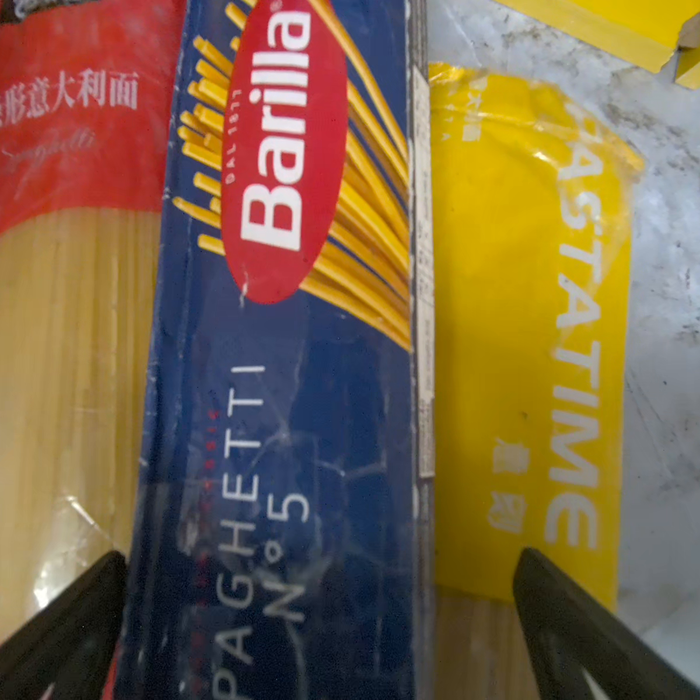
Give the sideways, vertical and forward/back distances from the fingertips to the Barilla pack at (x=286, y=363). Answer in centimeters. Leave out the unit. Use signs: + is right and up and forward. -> -1, +5, +1
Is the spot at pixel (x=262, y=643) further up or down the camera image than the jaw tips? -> down
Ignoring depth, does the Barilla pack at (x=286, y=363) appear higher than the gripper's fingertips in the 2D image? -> yes
